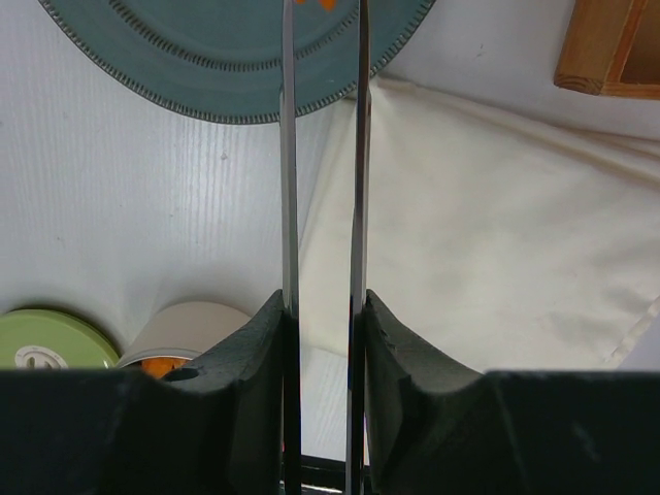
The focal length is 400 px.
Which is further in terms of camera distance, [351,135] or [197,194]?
[197,194]

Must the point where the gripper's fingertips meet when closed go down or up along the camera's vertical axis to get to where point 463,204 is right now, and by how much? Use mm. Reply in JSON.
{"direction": "up", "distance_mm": 44}

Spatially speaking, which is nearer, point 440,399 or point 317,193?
point 440,399

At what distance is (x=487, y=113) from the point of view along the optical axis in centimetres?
22.6

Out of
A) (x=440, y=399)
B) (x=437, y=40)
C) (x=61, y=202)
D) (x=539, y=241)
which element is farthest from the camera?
(x=61, y=202)

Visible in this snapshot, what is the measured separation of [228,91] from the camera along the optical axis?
22.1cm

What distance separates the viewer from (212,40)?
21.4 cm

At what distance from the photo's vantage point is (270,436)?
8.4cm

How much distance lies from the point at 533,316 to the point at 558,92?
145 millimetres

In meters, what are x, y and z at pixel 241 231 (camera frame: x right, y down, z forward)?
(-0.061, -0.012, 0.277)

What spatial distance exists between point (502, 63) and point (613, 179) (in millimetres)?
91

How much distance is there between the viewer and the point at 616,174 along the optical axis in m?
0.23

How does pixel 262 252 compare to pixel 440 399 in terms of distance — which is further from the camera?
pixel 262 252

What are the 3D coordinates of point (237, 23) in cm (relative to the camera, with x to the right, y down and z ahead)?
(-4.8, -11.9, 21.0)

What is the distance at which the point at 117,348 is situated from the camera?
33.0 cm

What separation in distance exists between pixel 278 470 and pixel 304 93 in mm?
184

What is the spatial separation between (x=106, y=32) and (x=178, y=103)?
4.9cm

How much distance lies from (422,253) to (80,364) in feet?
0.95

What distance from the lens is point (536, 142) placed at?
224 mm

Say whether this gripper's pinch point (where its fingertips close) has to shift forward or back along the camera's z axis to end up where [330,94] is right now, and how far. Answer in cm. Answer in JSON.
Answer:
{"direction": "forward", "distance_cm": 6.7}

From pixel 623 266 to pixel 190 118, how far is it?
0.926ft

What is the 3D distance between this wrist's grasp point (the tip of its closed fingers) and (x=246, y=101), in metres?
0.13

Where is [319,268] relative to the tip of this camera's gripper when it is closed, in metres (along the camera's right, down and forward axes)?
(-0.005, -0.004, 0.120)

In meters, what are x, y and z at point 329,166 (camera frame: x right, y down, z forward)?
(0.000, -0.050, 0.243)

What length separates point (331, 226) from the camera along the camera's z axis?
254 mm

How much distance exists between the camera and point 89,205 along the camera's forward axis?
273 mm

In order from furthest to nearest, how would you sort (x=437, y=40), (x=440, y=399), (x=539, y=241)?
(x=539, y=241) → (x=437, y=40) → (x=440, y=399)
